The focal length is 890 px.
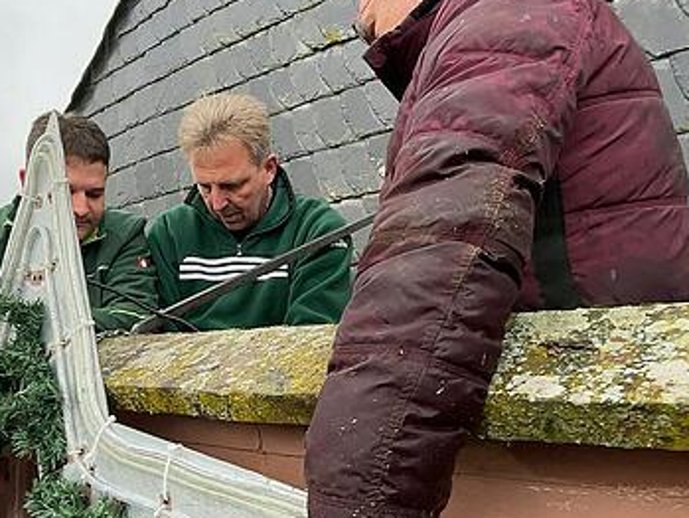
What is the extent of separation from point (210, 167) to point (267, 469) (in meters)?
1.39

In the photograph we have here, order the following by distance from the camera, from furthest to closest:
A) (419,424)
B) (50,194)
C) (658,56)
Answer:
(658,56), (50,194), (419,424)

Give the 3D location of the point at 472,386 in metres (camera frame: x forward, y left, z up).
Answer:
(0.91, -0.13, -0.13)

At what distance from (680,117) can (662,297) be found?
1.25m

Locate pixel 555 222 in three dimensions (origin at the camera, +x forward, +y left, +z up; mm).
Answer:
(1231, -280, 47)

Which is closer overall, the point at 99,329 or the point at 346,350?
the point at 346,350

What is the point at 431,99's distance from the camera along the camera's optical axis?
1080mm

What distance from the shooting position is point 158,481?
1471mm

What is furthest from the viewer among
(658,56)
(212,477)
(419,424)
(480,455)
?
(658,56)

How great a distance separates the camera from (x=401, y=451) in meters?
0.88

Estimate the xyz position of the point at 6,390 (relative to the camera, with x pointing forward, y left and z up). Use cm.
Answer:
(187, 74, -29)

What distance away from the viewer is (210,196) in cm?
270

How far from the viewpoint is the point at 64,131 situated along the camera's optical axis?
2.41 metres

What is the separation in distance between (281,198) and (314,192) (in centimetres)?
66

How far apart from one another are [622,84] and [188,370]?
0.80 metres

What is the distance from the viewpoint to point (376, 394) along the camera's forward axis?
35.0 inches

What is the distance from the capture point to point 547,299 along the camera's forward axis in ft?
4.06

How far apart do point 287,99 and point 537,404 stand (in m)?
3.01

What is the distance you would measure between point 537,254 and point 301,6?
120 inches

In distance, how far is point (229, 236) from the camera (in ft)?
9.29

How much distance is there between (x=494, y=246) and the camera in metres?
0.94

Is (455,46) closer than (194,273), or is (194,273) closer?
(455,46)

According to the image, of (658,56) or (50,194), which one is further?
(658,56)
